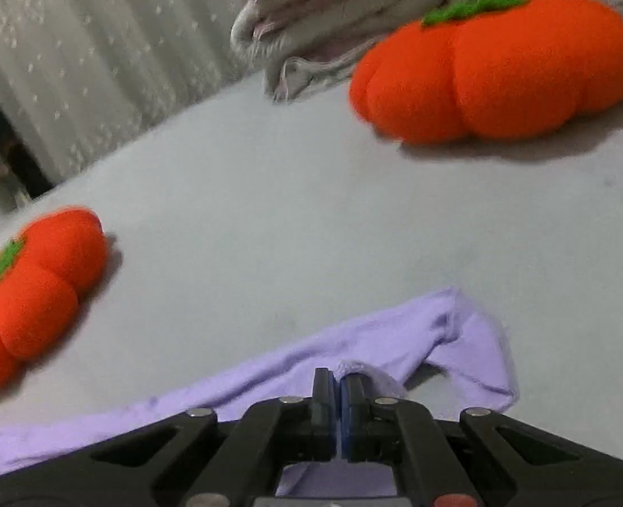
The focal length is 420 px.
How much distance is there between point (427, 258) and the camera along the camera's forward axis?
35.3cm

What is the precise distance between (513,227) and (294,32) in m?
0.650

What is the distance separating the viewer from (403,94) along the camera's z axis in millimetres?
410

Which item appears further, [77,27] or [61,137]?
[61,137]

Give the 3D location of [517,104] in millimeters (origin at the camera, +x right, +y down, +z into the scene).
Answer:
(188, -140, 342)

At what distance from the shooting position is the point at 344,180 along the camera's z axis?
1.713 feet

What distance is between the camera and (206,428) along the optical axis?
8.1 centimetres

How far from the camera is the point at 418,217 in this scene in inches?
15.77

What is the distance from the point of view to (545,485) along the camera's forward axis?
2.11 inches

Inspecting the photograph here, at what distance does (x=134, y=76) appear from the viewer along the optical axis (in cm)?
207.8

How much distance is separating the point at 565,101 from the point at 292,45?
601mm

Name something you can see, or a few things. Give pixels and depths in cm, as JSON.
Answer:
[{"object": "purple pants", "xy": [420, 335], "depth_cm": 27.5}]

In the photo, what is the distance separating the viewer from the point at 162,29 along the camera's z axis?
1971mm

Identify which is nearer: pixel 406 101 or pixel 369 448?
pixel 369 448

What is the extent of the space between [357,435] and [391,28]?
0.861 m

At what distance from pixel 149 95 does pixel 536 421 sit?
241.7 centimetres

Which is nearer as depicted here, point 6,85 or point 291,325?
point 291,325

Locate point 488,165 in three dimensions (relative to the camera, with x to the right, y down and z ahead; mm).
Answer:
(186, -95, 416)
